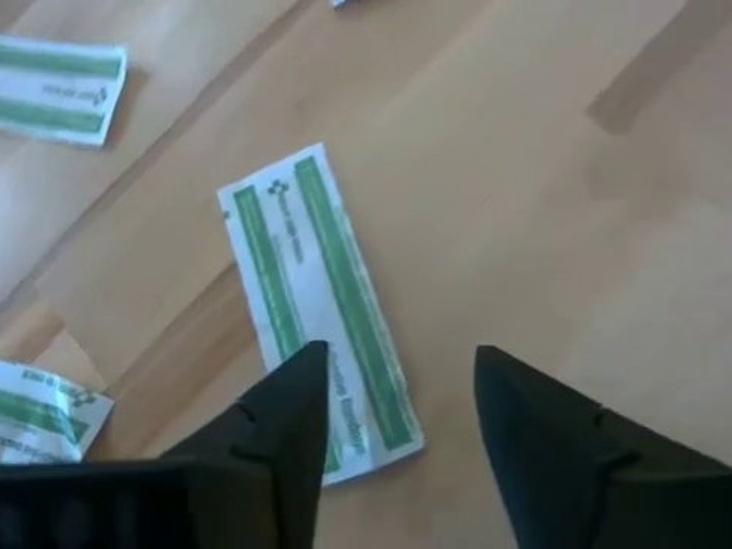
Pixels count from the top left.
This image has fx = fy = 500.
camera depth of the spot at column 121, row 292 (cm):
14.6
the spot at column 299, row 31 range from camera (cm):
15.5
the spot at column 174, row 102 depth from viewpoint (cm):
15.7
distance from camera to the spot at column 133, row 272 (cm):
14.6
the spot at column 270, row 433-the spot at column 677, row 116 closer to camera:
spot at column 270, row 433
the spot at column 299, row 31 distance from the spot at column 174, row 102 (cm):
4.6
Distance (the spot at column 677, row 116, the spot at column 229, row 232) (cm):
12.6
